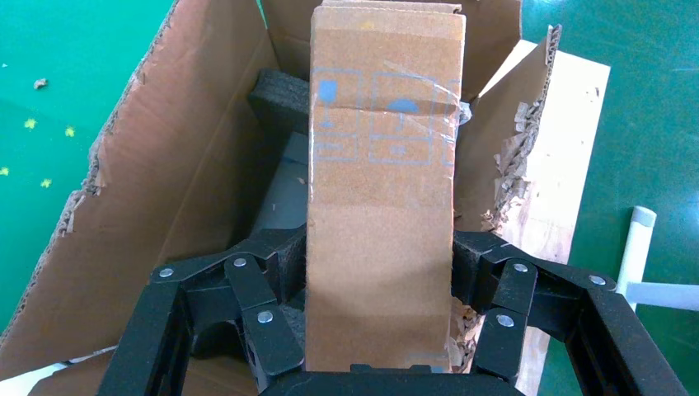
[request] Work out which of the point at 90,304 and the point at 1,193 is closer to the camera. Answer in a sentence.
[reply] In the comparison between the point at 90,304 and the point at 1,193, the closer to the camera is the point at 90,304.
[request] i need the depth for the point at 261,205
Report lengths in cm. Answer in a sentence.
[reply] The camera sees the point at 261,205 at a depth of 50.6 cm.
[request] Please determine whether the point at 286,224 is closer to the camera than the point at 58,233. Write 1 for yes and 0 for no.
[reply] 0
